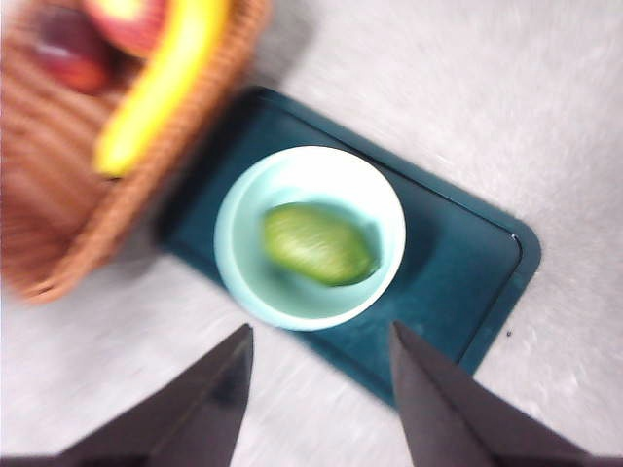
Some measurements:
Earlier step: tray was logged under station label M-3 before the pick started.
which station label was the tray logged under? The tray was logged under station label M-3.
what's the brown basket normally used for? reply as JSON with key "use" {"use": "holding or carrying items such as fruit"}
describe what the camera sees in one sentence A gripper is over a light bowl with a green item in it, sitting on a dark tray next to a brown basket of fruit on a grey surface.
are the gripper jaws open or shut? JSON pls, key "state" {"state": "open"}
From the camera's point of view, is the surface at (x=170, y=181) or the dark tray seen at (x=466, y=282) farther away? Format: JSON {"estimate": "surface at (x=170, y=181)"}
